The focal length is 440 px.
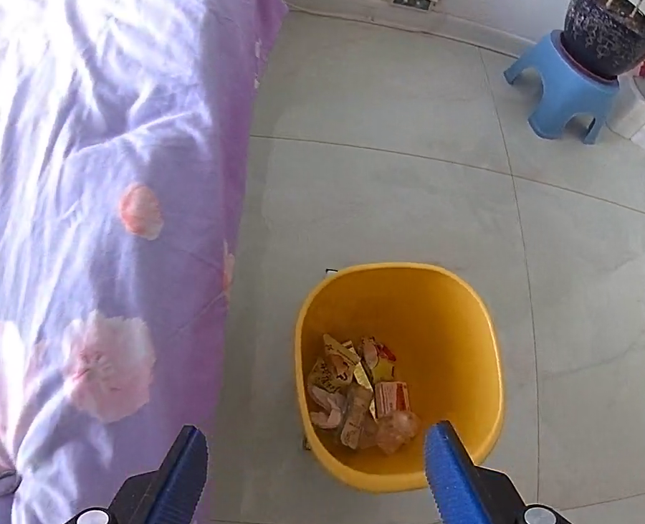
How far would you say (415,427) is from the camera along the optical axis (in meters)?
0.561

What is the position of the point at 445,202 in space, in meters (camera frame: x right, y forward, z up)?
(0.272, 0.949, 0.136)

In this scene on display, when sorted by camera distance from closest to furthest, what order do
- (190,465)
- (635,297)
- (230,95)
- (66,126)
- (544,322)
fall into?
(190,465) → (66,126) → (230,95) → (544,322) → (635,297)

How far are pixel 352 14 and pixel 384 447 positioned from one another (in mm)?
1176

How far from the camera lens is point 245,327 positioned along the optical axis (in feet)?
2.559

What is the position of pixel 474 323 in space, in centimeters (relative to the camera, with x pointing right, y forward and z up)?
(16.5, 45.7, -6.4)

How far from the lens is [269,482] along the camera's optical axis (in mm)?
675

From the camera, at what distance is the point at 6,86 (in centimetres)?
36.8

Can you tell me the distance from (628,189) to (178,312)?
132.0cm

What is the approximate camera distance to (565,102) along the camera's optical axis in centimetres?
99.6

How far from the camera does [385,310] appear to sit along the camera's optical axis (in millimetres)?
548

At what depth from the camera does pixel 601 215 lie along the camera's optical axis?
1.023 m

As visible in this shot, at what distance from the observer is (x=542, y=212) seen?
987 mm

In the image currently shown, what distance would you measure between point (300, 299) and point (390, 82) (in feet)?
2.128

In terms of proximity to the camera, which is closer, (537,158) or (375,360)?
(375,360)

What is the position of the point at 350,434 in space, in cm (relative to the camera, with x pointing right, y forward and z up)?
(3.8, 54.9, -22.7)

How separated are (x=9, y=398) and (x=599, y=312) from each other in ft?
3.622

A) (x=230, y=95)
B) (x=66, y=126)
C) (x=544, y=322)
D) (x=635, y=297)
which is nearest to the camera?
(x=66, y=126)

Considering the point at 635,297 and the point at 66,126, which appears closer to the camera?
the point at 66,126

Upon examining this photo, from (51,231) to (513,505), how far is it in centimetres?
34.4

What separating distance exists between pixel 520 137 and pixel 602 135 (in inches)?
14.70

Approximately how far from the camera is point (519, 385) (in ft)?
2.628

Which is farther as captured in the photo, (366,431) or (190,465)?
(366,431)
